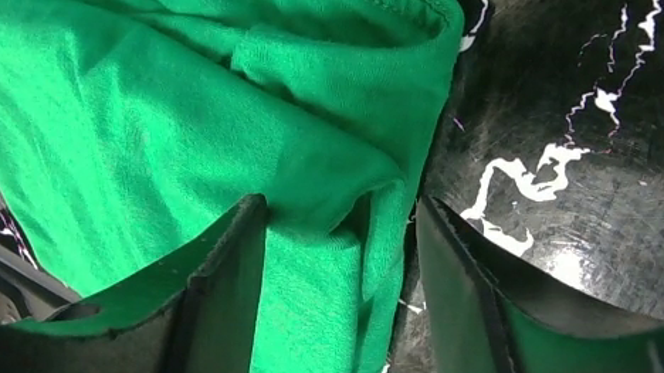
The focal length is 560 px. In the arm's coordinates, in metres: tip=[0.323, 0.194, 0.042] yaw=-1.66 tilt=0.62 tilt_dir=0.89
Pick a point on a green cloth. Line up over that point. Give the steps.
Green cloth: at (165, 53)
Where the gripper would land: (339, 208)
Gap right in the image ≈ -0.071 m
Gap up in the image ≈ 0.026 m
Image right, in the arm's axes = (cos(yaw), sin(yaw)) = (cos(-1.66), sin(-1.66)) = (-0.089, -0.996)
Image up, in the arm's axes = (-sin(yaw), cos(yaw)) = (0.996, -0.089)
Move = gap right · image right + gap up · image up = -0.071 · (-0.089, -0.996) + 0.026 · (0.996, -0.089) = (0.032, 0.068) m
New position = tip + move = (0.323, 0.194) + (0.032, 0.068) = (0.355, 0.262) m
Length of the move = √(0.032² + 0.068²) = 0.075 m
Lined up before the move (within 0.02 m)? 0.075 ≥ 0.02, so no
